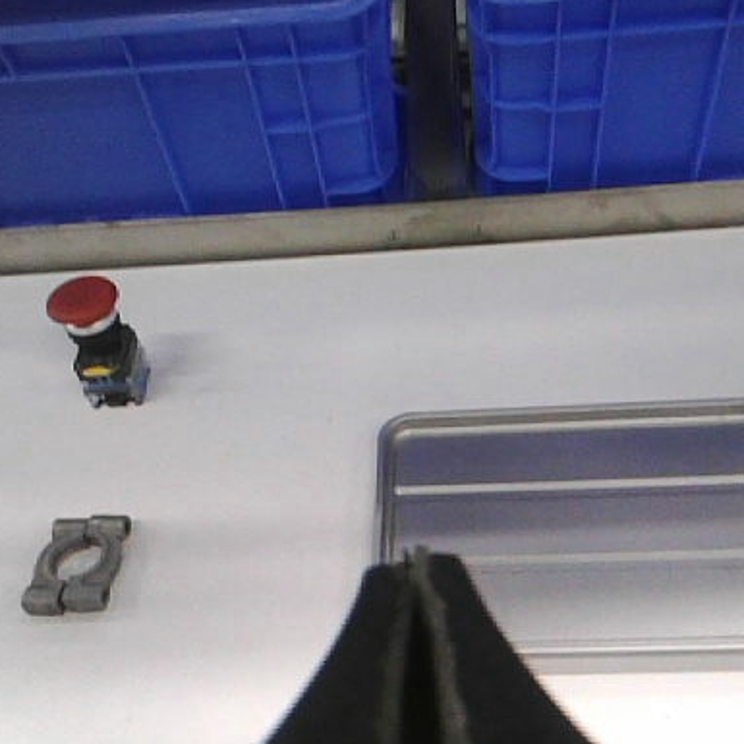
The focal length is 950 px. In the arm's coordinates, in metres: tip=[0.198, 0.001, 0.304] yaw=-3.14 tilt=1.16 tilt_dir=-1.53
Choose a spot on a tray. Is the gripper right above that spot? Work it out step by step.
Tray: pixel (636, 532)
Spot straight below the gripper: below the picture
Offset right in the picture ≈ 0.080 m
Offset up in the picture ≈ 0.218 m
Picture right, in the arm's axes = (cos(yaw), sin(yaw)) = (cos(-3.14), sin(-3.14)) = (-1.000, -0.002)
Picture up, in the arm's axes = (-sin(yaw), cos(yaw)) = (0.002, -1.000)
Move = offset right × picture right + offset up × picture up = 0.080 × (-1.000, -0.002) + 0.218 × (0.002, -1.000) = (-0.080, -0.218) m
New position = tip + move = (0.198, 0.001) + (-0.080, -0.218) = (0.118, -0.217) m
Length of the move = √((-0.080)² + (-0.218)²) = 0.232 m
Lined up (within 0.02 m)? 0.232 ≥ 0.02, so no
